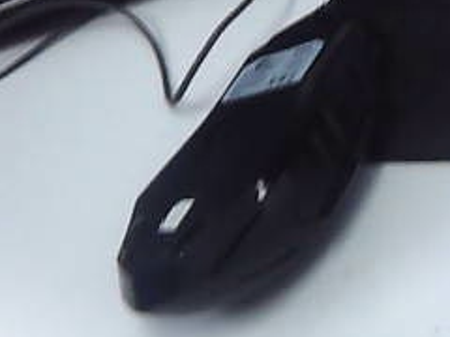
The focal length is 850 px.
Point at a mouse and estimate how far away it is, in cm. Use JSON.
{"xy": [242, 205], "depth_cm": 23.1}
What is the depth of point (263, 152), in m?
0.241
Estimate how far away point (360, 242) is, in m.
0.269
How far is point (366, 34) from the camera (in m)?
0.270
